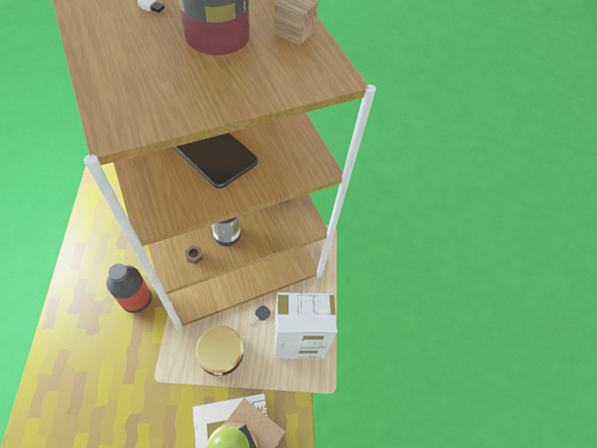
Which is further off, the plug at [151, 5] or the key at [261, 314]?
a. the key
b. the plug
a
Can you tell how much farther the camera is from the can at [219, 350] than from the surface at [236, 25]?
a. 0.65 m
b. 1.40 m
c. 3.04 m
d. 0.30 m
d
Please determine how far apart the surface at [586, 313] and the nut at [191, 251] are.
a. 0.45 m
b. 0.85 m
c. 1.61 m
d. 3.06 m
c
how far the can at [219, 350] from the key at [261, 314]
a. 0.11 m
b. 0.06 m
a
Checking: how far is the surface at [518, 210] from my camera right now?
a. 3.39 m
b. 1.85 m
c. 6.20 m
b
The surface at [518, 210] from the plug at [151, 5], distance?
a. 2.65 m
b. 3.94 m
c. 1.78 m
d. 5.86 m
c
